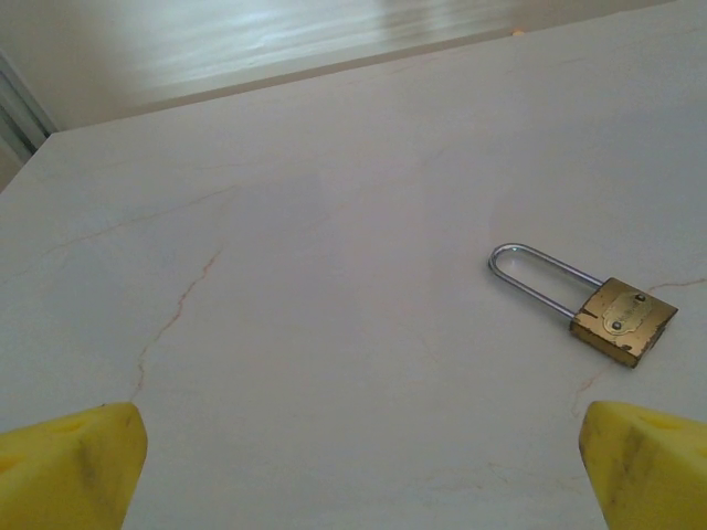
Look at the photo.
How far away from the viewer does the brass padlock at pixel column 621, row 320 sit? 16 centimetres.
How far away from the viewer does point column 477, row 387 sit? 17 centimetres.
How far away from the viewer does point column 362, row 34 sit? 40 centimetres.
